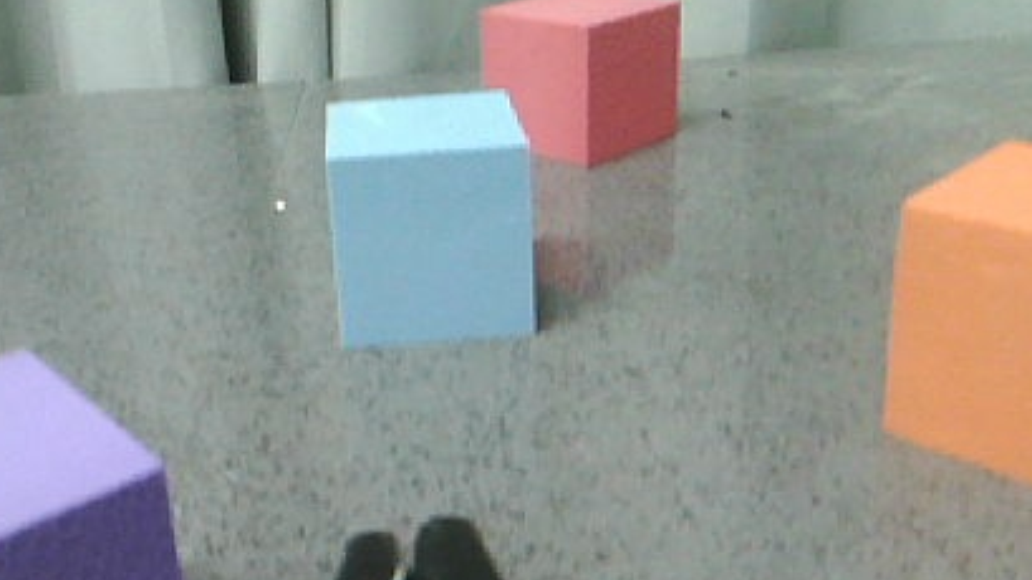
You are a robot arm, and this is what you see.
Operator: Poking the blue block at (427,170) so it drifts toward the pink cube at (586,59): left or right side, as the camera sees it?
Robot: left
Operator: If a robot used the blue block at (427,170)'s position as its estimate of where the pink cube at (586,59) is, which way would that estimate be off in the image, right or left?
Robot: left
